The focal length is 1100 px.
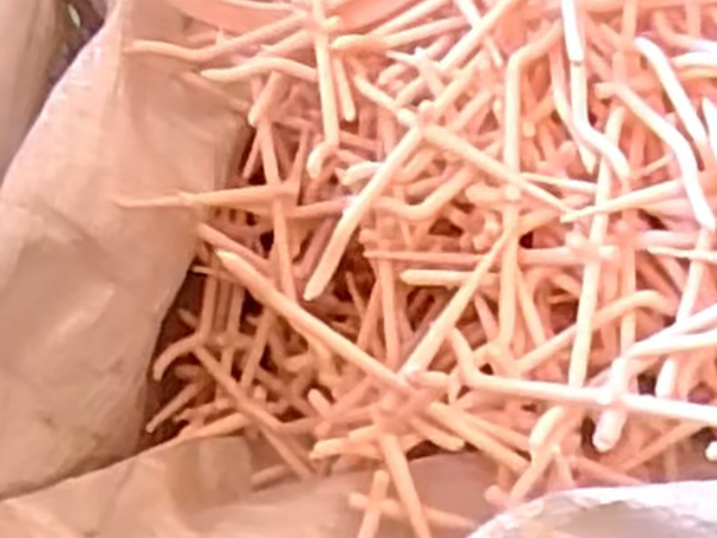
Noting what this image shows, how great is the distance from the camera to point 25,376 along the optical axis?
0.44m

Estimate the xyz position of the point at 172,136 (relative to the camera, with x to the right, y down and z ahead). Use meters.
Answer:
(-0.081, -0.059, 0.502)

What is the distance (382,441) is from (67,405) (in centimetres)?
13.2

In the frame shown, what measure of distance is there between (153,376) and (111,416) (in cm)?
8.0

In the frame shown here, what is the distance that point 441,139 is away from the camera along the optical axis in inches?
16.32

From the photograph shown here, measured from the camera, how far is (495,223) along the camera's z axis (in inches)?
16.25

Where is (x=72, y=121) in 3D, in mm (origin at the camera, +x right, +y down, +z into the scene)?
(-109, -58, 446)

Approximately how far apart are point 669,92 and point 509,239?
8.3 cm

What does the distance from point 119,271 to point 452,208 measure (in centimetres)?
13.3

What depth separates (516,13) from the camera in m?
0.43

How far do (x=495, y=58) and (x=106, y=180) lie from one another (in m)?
0.16

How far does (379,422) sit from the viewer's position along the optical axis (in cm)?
40.1

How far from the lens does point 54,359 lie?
0.45 metres

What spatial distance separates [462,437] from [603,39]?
0.536 feet

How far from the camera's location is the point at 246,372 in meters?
0.56

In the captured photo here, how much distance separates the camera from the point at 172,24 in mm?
515

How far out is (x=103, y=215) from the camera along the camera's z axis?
434 millimetres

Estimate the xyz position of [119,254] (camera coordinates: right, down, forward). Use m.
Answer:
(-0.091, -0.006, 0.447)
